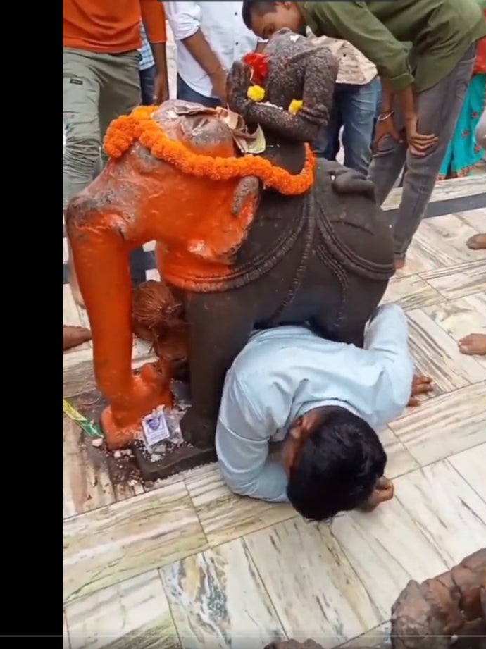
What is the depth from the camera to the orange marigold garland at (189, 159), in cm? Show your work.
Edges: (108, 128), (314, 170)
Actual span across the view ≈ 37.5 cm
Span in pixels = sqrt((314 - 108)^2 + (170 - 128)^2) = 210 px
Focal length ≈ 620 px
Depth = focal length * actual span / span in pixels = 620 * 37.5 / 210 = 110.7 cm
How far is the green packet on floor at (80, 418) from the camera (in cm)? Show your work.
Edges: (62, 403), (102, 437)
Actual span across the view ≈ 13.2 cm
Span in pixels = sqrt((102 - 62)^2 + (437 - 403)^2) = 52 px
Depth = focal length * actual span / span in pixels = 620 * 13.2 / 52 = 157.4 cm
